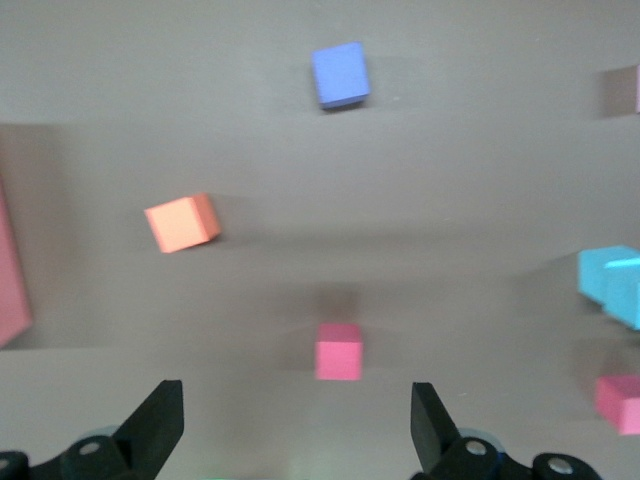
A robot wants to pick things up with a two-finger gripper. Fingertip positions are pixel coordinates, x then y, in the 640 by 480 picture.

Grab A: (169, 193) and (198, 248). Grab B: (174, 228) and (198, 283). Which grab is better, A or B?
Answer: A

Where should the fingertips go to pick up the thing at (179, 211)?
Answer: [[167, 194], [202, 246]]

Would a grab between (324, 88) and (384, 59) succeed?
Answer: No

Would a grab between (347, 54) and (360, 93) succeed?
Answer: No

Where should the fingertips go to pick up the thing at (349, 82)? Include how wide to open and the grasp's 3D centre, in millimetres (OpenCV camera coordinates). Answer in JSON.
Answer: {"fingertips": [[308, 84], [371, 71]], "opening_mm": 79, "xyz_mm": [20, -205, 476]}

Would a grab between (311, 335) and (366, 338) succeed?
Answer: Yes

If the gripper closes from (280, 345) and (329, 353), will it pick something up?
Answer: No

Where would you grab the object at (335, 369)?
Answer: [[312, 350], [364, 350]]

